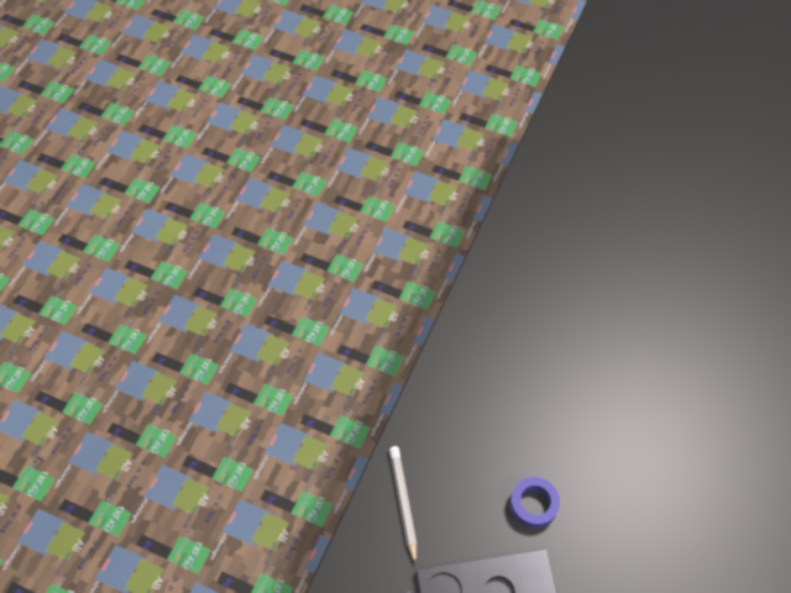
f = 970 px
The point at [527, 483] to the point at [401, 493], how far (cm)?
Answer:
13.3 cm
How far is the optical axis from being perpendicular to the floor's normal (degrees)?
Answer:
60 degrees
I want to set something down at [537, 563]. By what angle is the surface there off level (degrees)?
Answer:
0 degrees
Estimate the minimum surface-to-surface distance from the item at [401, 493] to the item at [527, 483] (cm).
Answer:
10.5 cm
